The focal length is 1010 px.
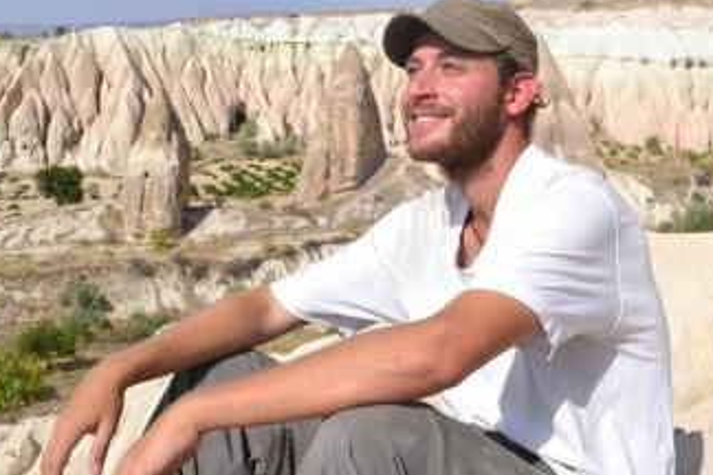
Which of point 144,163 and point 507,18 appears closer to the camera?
point 507,18

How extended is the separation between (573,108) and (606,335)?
22.9m

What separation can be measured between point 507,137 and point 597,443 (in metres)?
0.70

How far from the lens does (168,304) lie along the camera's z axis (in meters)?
21.7

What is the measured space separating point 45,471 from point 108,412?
0.63ft

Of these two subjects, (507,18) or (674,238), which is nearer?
(507,18)

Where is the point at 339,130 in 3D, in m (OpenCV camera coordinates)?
(-0.47, -3.12, 29.58)

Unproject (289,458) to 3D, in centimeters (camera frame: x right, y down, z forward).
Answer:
(-15, 49, 227)

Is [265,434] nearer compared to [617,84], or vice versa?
[265,434]

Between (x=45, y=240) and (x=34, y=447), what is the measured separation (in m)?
16.1

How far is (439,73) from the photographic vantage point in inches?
87.4

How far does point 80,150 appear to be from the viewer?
4190 centimetres

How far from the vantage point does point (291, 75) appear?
51.2 meters

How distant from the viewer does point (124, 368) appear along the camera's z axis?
2.51 m

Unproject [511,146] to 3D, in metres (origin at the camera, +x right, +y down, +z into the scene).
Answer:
(0.35, -0.21, 2.26)

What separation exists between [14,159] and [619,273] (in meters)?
41.6

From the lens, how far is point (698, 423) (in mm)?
3535

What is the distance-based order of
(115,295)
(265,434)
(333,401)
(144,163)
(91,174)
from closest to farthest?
(333,401), (265,434), (115,295), (144,163), (91,174)

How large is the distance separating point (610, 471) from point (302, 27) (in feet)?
201

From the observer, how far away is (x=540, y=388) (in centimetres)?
218

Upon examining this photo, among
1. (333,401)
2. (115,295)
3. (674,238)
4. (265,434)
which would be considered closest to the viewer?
(333,401)

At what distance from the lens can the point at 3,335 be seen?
764 inches

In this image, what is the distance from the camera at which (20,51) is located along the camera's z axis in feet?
155
